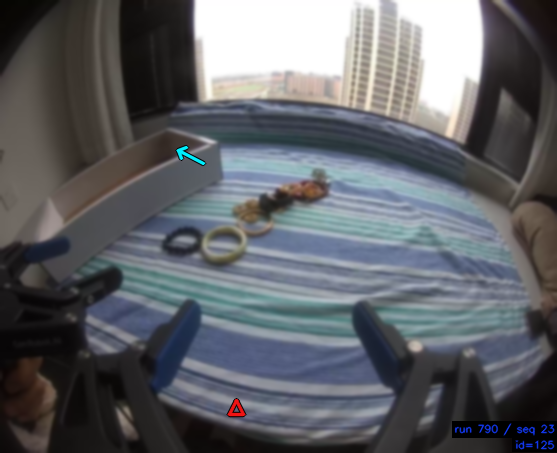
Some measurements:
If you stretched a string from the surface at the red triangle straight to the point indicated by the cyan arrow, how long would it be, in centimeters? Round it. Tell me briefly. My estimate is 66cm.
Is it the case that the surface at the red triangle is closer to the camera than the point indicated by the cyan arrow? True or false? True
